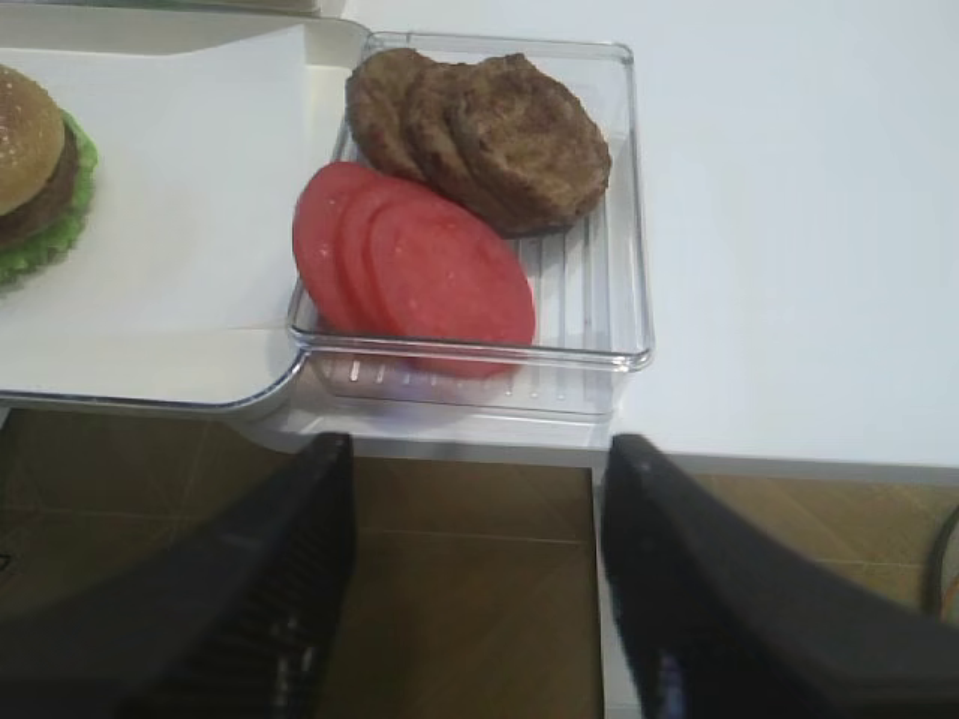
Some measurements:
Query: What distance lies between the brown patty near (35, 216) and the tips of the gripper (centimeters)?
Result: 28.1 cm
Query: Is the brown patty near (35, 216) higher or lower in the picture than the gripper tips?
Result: higher
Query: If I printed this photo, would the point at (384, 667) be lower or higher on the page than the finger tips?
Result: lower
